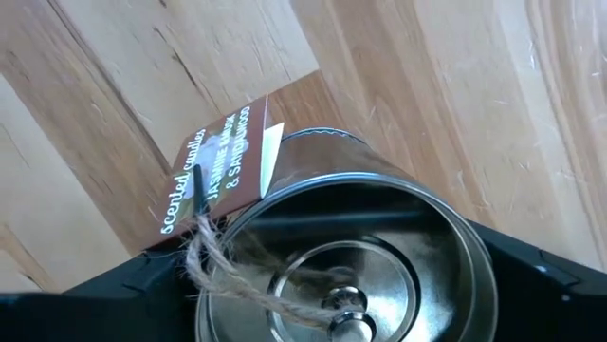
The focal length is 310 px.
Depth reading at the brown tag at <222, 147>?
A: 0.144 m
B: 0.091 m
B: 0.091 m
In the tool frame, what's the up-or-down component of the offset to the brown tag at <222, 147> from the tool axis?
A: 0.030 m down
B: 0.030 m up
B: 0.030 m up
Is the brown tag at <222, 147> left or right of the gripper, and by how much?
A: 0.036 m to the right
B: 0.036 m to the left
B: 0.036 m to the left
